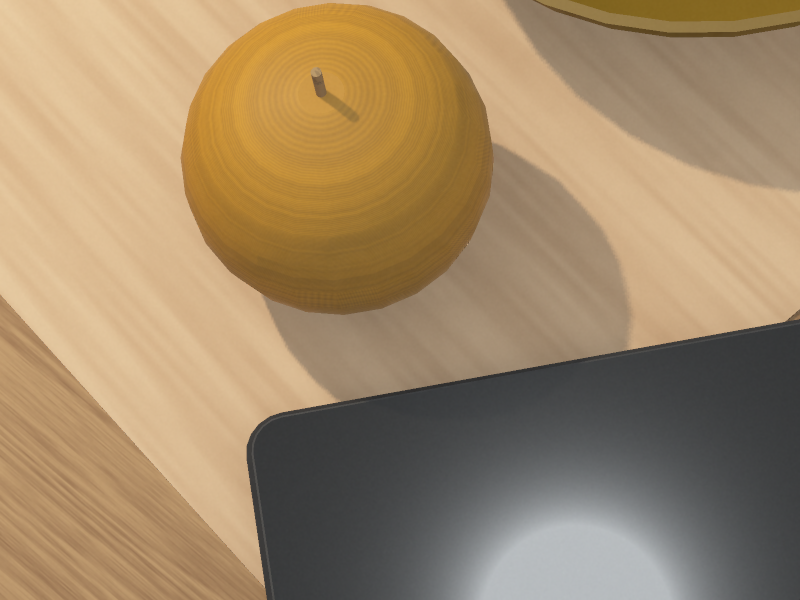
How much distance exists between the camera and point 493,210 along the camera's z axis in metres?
0.769

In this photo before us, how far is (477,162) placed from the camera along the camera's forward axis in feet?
2.370

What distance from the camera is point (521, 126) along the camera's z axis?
0.777 metres

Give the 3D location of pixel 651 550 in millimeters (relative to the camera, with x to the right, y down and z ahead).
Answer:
(59, 59, 721)

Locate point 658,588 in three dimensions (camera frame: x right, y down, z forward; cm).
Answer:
(6.0, 6.7, 71.7)

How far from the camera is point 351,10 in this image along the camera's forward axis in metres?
0.727

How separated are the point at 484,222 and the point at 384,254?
6.1 centimetres

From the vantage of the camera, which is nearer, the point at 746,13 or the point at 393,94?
the point at 393,94

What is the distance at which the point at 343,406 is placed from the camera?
74.2cm

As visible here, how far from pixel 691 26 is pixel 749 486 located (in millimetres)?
110

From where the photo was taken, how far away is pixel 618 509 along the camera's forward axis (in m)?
0.726

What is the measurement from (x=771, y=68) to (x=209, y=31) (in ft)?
0.476

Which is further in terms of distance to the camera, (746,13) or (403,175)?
(746,13)

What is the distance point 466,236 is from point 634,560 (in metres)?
0.086

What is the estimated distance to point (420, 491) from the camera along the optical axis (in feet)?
2.401

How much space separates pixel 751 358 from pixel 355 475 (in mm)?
99

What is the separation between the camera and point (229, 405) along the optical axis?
0.754 meters

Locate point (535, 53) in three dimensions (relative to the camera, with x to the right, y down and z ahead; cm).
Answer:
(3.5, -6.3, 78.5)

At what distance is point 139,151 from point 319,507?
112mm

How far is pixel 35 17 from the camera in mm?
803
